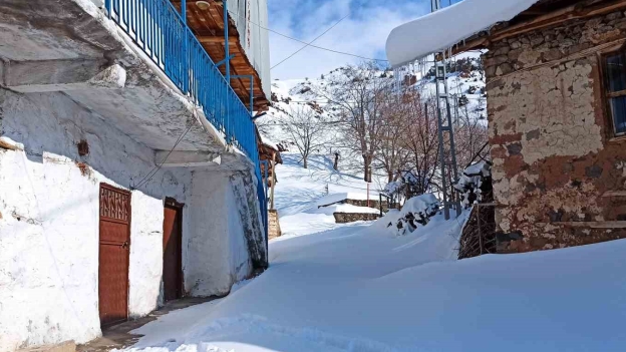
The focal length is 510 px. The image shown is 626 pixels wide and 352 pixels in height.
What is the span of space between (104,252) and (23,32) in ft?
10.9

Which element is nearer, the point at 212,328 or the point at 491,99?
the point at 212,328

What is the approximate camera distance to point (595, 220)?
587 centimetres

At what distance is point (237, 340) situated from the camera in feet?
15.7

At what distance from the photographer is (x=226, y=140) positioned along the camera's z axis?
8155 mm

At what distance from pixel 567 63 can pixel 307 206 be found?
23718mm

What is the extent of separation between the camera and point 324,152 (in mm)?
47729

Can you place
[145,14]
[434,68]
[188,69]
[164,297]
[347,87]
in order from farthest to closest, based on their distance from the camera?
[347,87], [434,68], [164,297], [188,69], [145,14]

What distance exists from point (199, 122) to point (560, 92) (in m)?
4.52

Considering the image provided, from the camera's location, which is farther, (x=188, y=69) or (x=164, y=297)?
(x=164, y=297)

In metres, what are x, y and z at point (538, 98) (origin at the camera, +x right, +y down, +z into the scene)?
(2.86, -0.98, 6.41)

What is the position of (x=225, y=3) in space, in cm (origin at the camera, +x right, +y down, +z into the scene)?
(-150, -296, 890)

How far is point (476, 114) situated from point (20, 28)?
37.2m

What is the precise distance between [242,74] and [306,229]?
12.4m

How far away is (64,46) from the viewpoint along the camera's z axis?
4.20 meters

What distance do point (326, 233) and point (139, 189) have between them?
11686mm

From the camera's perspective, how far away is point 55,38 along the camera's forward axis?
4045 mm

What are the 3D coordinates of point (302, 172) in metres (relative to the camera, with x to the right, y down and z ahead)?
(-0.84, -0.24, 41.42)

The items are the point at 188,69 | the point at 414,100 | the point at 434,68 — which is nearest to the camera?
the point at 188,69

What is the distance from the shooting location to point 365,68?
151 feet

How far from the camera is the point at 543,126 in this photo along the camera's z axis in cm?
636

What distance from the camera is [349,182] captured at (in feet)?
127

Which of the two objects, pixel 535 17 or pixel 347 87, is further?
pixel 347 87
